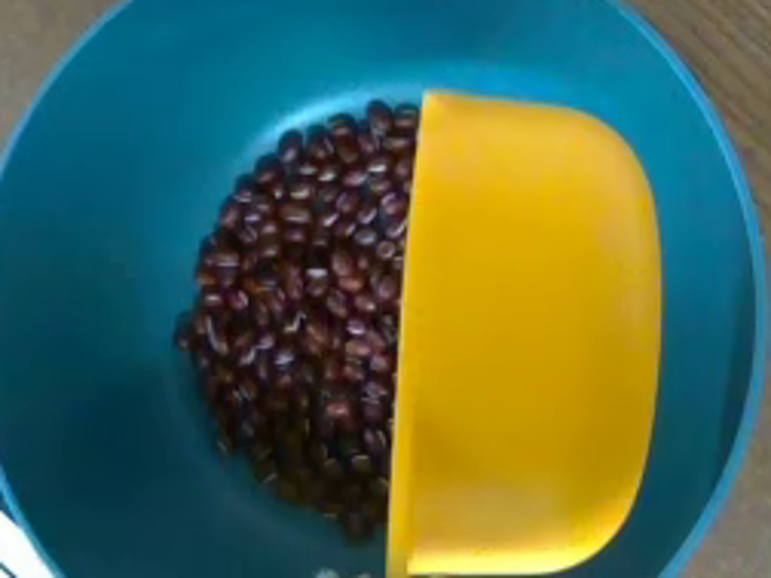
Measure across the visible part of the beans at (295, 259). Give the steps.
Physical span: about 9.8 cm
Edges: (275, 493), (306, 131)
Span in pixels = sqrt((306 - 275)^2 + (493 - 131)^2) = 363 px
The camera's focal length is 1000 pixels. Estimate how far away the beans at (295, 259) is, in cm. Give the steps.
Distance = focal length * physical span / span in pixels = 1000 * 9.8 / 363 = 27.0 cm
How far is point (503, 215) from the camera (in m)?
0.098
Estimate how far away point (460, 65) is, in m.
0.256
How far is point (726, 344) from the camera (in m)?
0.201
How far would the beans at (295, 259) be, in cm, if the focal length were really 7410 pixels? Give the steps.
Distance = focal length * physical span / span in pixels = 7410 * 9.8 / 363 = 200.0 cm
